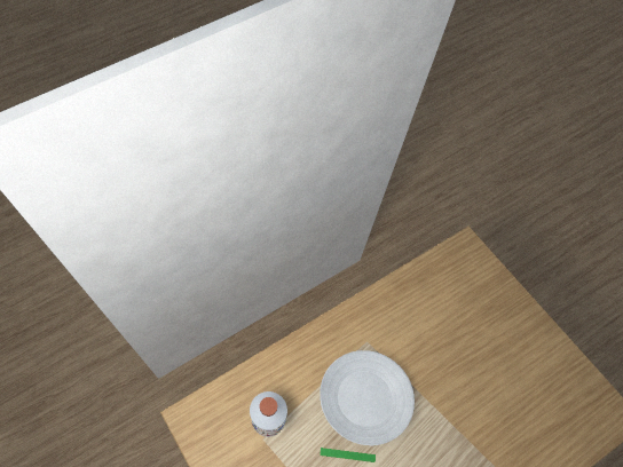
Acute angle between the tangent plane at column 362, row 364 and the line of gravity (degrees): 62 degrees
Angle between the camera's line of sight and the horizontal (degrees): 61 degrees
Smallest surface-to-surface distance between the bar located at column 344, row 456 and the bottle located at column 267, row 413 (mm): 77 mm
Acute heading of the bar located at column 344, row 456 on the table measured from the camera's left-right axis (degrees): 5 degrees
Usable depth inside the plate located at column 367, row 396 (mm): 20 mm
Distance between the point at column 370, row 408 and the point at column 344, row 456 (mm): 104 mm
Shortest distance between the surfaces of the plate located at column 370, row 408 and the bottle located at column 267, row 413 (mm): 69 mm
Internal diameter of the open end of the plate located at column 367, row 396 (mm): 174 mm
